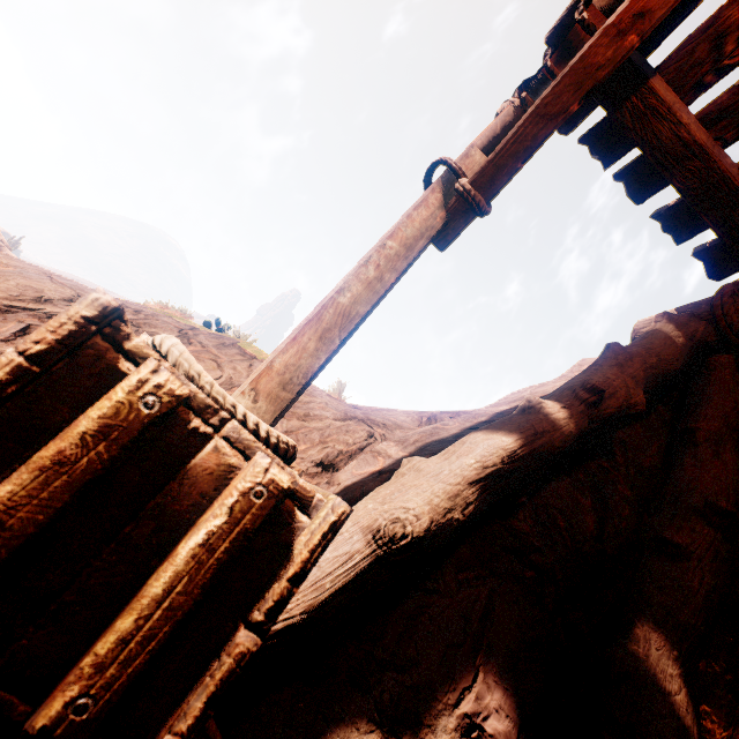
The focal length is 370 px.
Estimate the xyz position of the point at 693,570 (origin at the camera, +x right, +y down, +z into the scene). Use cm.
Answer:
(180, 112, 206)

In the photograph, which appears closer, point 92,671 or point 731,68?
point 92,671

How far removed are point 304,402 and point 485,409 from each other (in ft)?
7.53

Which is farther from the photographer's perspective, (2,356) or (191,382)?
(191,382)

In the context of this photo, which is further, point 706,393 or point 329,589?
point 706,393

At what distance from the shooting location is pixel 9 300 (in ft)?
10.9

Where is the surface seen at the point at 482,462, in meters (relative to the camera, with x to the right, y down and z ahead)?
(0.57, 0.47, 1.88)

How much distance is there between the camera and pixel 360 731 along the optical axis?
4.86 feet

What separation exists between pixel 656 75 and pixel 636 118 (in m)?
0.24

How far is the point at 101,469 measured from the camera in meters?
0.61

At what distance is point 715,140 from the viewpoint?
2.51m

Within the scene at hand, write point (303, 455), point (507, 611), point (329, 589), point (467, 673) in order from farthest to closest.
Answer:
point (303, 455), point (507, 611), point (467, 673), point (329, 589)

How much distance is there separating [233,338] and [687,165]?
16.0 ft

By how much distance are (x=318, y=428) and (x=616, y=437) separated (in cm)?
282

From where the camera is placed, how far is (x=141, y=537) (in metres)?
0.67

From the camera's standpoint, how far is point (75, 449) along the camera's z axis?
60cm

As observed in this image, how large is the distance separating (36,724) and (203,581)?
266 mm

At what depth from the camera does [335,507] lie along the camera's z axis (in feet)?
2.65

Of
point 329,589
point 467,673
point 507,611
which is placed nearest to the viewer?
point 329,589

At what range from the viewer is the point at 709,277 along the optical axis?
10.2 ft

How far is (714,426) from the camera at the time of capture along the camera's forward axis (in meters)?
2.54

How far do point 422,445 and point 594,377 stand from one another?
1.20 meters

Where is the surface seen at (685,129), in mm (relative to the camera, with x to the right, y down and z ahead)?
(2098, -1592, 2455)
